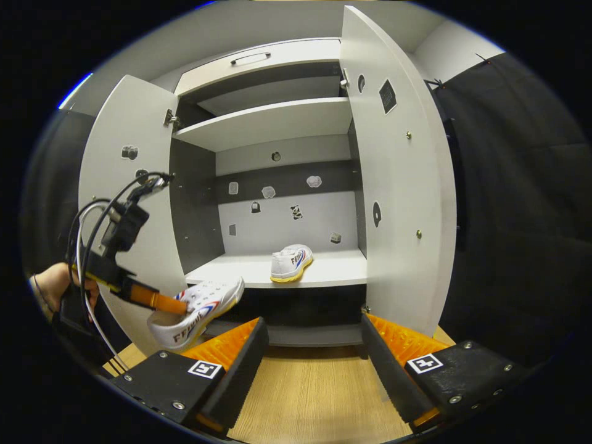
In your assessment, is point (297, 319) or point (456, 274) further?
point (456, 274)

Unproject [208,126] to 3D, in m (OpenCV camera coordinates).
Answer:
(-0.225, -0.275, 0.408)

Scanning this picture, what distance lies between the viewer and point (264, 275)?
43.5cm

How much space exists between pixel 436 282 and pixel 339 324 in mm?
454

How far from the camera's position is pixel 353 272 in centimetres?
39.3

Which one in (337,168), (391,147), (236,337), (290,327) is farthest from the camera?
(337,168)

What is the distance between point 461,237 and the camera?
0.651 m

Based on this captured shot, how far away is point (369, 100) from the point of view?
205 millimetres

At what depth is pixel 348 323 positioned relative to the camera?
1.548ft

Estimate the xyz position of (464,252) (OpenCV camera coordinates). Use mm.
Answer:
(753, 152, 636)

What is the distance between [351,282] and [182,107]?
0.697m

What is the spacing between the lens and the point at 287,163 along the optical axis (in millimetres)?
616

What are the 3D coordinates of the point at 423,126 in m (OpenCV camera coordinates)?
(0.090, -0.080, 0.104)

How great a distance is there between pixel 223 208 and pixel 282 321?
46.9 cm

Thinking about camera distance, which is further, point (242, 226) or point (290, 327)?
point (242, 226)

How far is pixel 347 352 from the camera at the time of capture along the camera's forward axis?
47.2 centimetres

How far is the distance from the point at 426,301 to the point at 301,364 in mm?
529

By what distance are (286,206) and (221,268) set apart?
0.299 metres

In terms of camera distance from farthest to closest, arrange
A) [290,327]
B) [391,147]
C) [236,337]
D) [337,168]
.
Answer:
[337,168] > [290,327] > [391,147] > [236,337]

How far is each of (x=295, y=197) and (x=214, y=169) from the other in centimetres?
31.8

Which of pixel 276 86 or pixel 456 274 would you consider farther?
pixel 456 274

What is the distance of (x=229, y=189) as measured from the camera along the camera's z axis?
0.653m

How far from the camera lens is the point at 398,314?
7.25 inches
